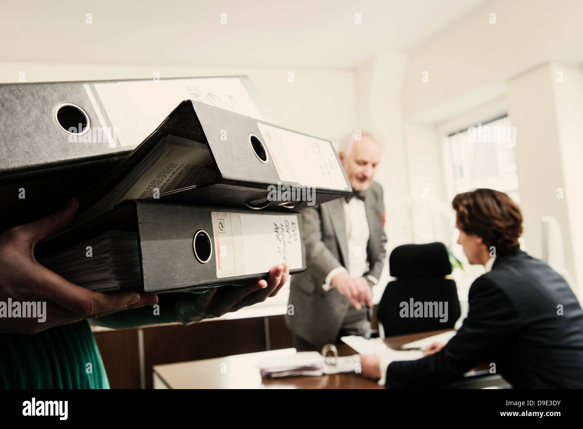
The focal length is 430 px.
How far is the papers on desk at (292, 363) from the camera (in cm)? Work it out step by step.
Edges: (259, 367), (325, 363)
Physical size ≈ 20.2 cm
Apparent size = sqrt((325 - 259)^2 + (367 - 363)^2) = 66 px
Distance from the camera = focal length * physical size / apparent size = 430 * 20.2 / 66 = 131.6 cm
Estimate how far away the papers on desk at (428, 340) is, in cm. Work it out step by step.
Edges: (401, 349), (456, 332)
Physical size ≈ 22.3 cm
Apparent size = sqrt((456 - 401)^2 + (349 - 332)^2) = 58 px
Distance from the camera = focal length * physical size / apparent size = 430 * 22.3 / 58 = 165.3 cm
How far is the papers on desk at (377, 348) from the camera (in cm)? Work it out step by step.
Edges: (341, 338), (422, 357)
Physical size ≈ 29.1 cm
Apparent size = sqrt((422 - 341)^2 + (357 - 338)^2) = 83 px
Distance from the camera = focal length * physical size / apparent size = 430 * 29.1 / 83 = 150.8 cm
